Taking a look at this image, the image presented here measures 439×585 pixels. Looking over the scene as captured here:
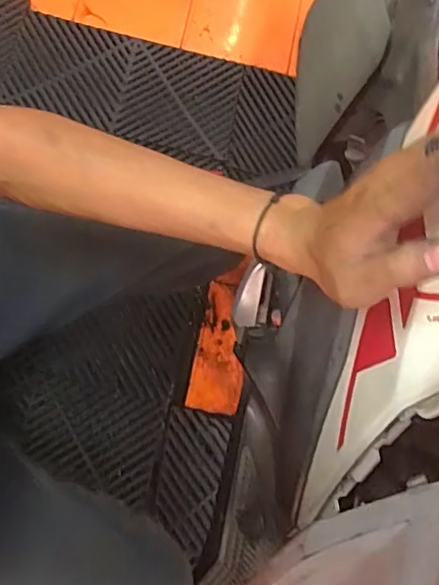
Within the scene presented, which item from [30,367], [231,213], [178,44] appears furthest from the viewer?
[178,44]

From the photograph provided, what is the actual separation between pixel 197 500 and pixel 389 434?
1.800 feet

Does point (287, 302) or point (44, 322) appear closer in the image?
point (287, 302)

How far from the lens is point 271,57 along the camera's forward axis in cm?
90.3

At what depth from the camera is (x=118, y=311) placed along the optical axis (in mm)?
819

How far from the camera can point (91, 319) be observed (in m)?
0.813

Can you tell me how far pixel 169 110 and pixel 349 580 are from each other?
752 millimetres

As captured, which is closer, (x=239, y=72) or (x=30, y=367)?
(x=30, y=367)

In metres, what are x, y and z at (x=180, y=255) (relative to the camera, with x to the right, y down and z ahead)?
(-0.044, -0.043, 0.578)

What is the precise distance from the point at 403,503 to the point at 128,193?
23.7 cm

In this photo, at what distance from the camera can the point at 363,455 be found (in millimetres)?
388

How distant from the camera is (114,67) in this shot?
864 mm

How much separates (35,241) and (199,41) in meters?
0.551

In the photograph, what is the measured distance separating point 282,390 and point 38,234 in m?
0.296

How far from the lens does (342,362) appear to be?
39.7 centimetres

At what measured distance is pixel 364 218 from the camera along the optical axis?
0.938ft

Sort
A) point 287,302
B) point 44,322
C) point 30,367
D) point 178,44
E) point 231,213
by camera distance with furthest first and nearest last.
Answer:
point 178,44 > point 30,367 > point 44,322 > point 287,302 > point 231,213

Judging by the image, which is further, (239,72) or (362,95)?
(239,72)

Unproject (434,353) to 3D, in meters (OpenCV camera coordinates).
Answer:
(0.118, 0.030, 0.320)

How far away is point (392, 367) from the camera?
1.130ft

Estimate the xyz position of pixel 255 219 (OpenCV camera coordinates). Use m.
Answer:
(0.022, -0.050, 0.348)

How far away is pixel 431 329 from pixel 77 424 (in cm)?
62.7

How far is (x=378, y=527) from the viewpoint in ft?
1.003
